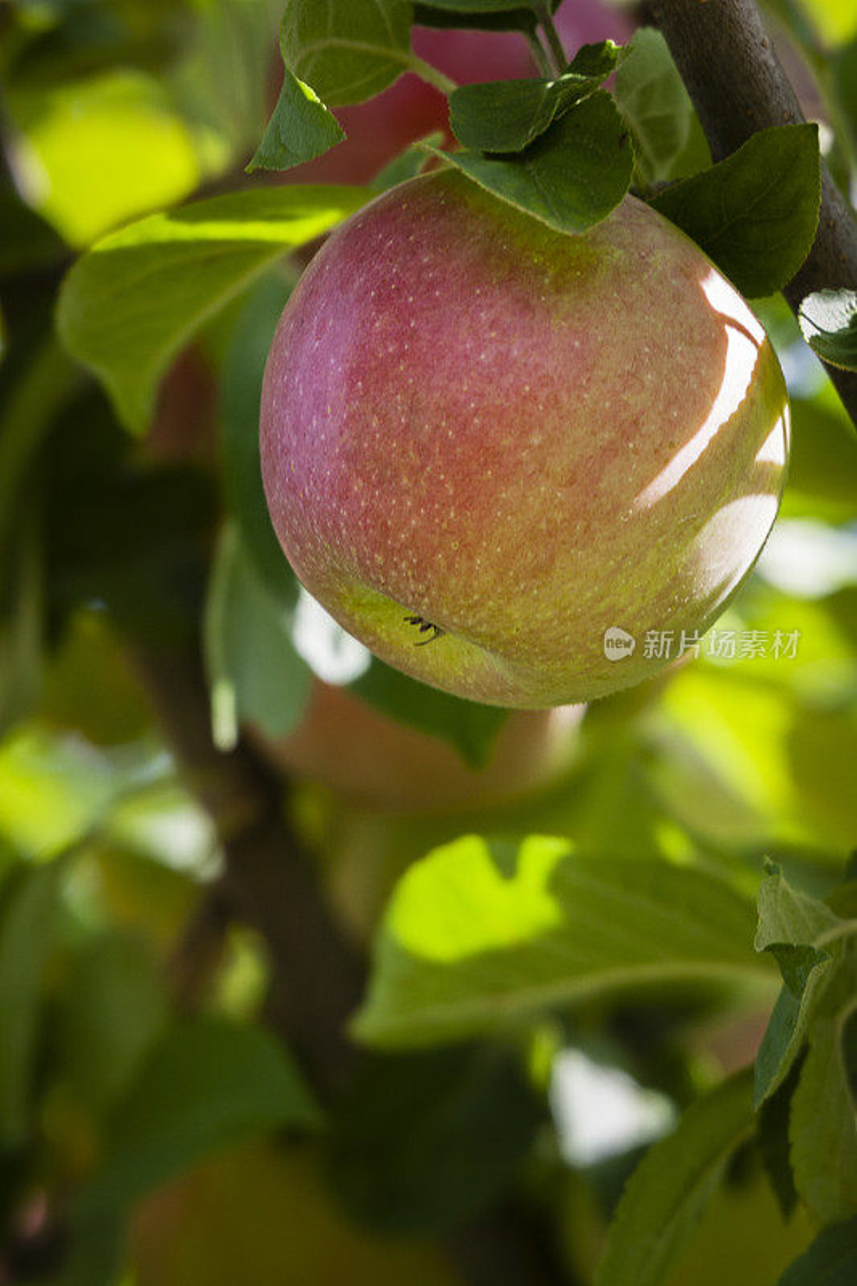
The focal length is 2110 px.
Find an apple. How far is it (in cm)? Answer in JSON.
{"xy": [521, 439], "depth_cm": 28.0}
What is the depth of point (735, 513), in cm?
28.8
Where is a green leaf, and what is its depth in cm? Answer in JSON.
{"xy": [541, 936], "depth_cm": 36.0}
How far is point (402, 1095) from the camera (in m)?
0.483
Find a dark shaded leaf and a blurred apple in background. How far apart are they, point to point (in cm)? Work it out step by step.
Dark shaded leaf: at (195, 1108), depth: about 45.1 cm
Blurred apple in background: at (418, 757), depth: about 48.1 cm
Offset in the image plane: about 8.7 cm
Depth offset = 48.1 - 45.1 = 3.0 cm
Distance = sqrt(offset in the image plane^2 + depth offset^2) = sqrt(8.7^2 + 3.0^2) = 9.2 cm
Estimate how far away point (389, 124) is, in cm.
46.2
